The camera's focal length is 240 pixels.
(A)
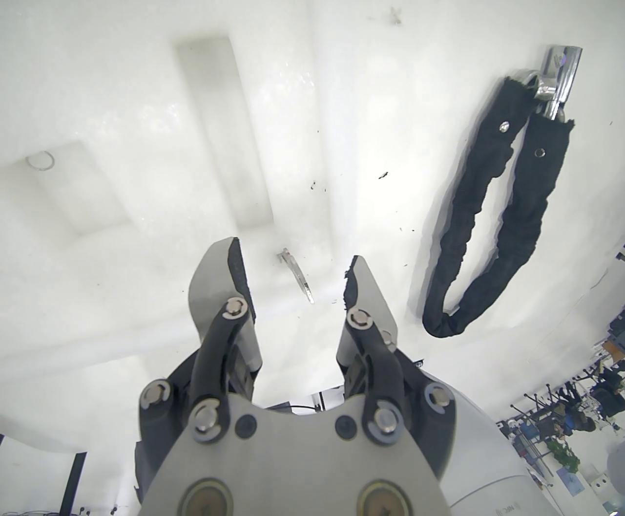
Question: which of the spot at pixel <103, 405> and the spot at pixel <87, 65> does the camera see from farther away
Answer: The spot at pixel <103, 405>.

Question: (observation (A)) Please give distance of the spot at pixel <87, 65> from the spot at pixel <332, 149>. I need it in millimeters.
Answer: 113 millimeters.

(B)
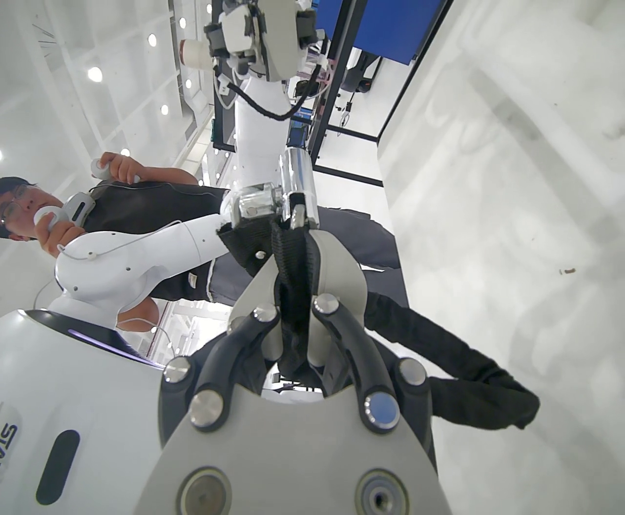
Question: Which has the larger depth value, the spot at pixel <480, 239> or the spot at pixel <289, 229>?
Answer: The spot at pixel <480, 239>.

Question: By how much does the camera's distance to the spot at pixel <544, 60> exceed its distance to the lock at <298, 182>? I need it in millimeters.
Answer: 62 millimeters.

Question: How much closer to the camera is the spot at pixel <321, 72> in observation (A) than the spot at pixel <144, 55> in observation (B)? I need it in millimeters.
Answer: 3601 millimeters.

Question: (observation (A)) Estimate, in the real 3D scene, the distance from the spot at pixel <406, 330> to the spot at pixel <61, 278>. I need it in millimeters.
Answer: 345 millimeters.

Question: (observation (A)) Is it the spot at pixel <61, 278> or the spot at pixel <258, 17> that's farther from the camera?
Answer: The spot at pixel <61, 278>.

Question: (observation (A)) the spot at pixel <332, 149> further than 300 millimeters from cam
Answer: No.

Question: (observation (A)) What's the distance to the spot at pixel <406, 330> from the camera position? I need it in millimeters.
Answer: 309 millimeters.

